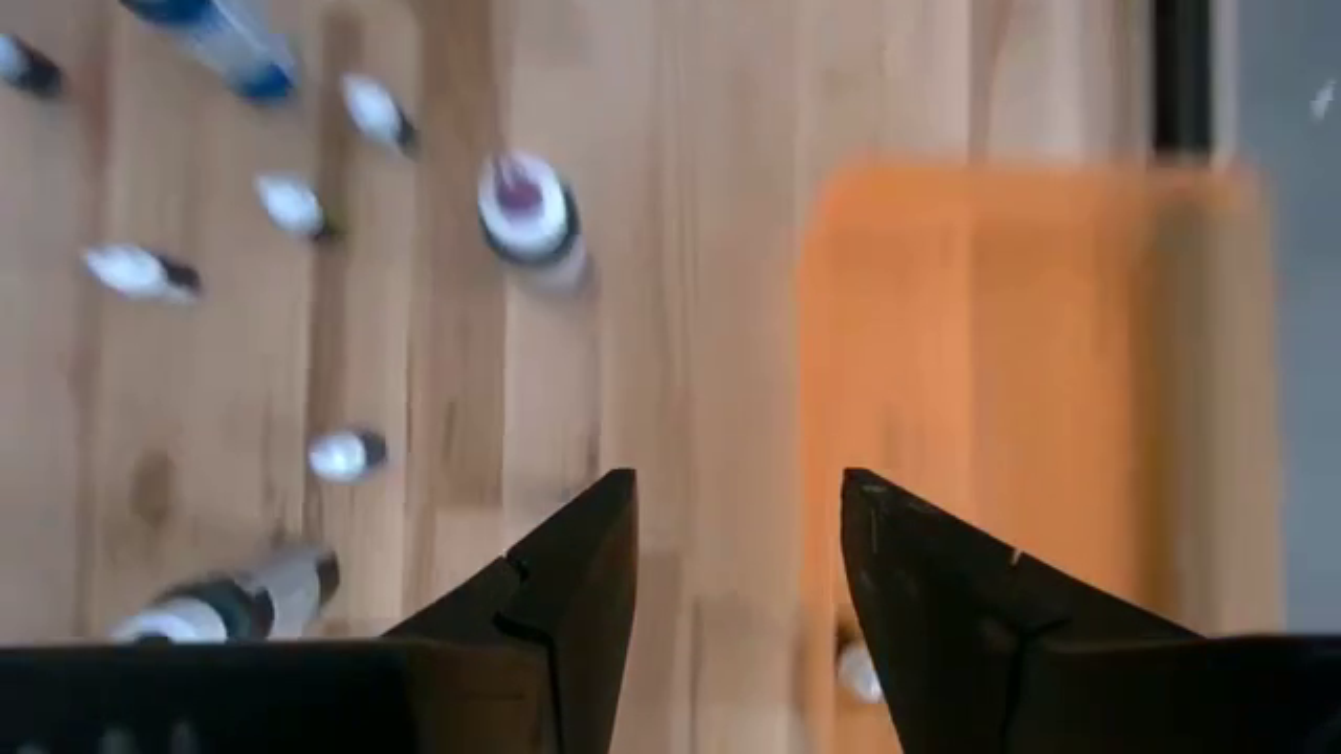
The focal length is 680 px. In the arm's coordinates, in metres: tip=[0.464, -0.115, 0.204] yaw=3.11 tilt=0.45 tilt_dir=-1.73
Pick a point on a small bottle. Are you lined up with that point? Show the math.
Small bottle: pixel (151, 279)
Going straight down, the gripper lands at: (673, 456)
Gap right in the image ≈ -0.216 m
Gap up in the image ≈ 0.071 m
Image right, in the arm's axes = (cos(yaw), sin(yaw)) = (cos(3.11), sin(3.11)) = (-1.000, 0.032)
Image up, in the arm's axes = (-sin(yaw), cos(yaw)) = (-0.032, -1.000)
Move = gap right × image right + gap up × image up = -0.216 × (-1.000, 0.032) + 0.071 × (-0.032, -1.000) = (0.214, -0.078) m
New position = tip + move = (0.464, -0.115) + (0.214, -0.078) = (0.678, -0.193) m
Distance to move = √(0.214² + (-0.078)²) = 0.228 m
Lined up (within 0.02 m)? 0.228 ≥ 0.02, so no
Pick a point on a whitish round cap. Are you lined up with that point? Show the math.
Whitish round cap: pixel (290, 202)
Going straight down, the gripper lands at: (673, 456)
Gap right in the image ≈ -0.157 m
Gap up in the image ≈ 0.101 m
Image right, in the arm's axes = (cos(yaw), sin(yaw)) = (cos(3.11), sin(3.11)) = (-1.000, 0.032)
Image up, in the arm's axes = (-sin(yaw), cos(yaw)) = (-0.032, -1.000)
Move = gap right × image right + gap up × image up = -0.157 × (-1.000, 0.032) + 0.101 × (-0.032, -1.000) = (0.154, -0.106) m
New position = tip + move = (0.464, -0.115) + (0.154, -0.106) = (0.618, -0.221) m
Distance to move = √(0.154² + (-0.106)²) = 0.187 m
Lined up (within 0.02 m)? 0.187 ≥ 0.02, so no
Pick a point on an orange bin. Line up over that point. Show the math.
Orange bin: pixel (1040, 327)
Going straight down, the gripper lands at: (673, 456)
Gap right in the image ≈ 0.180 m
Gap up in the image ≈ 0.064 m
Image right, in the arm's axes = (cos(yaw), sin(yaw)) = (cos(3.11), sin(3.11)) = (-1.000, 0.032)
Image up, in the arm's axes = (-sin(yaw), cos(yaw)) = (-0.032, -1.000)
Move = gap right × image right + gap up × image up = 0.180 × (-1.000, 0.032) + 0.064 × (-0.032, -1.000) = (-0.182, -0.058) m
New position = tip + move = (0.464, -0.115) + (-0.182, -0.058) = (0.282, -0.173) m
Distance to move = √((-0.182)² + (-0.058)²) = 0.191 m
Lined up to begin with (within 0.02 m)? 0.191 ≥ 0.02, so no
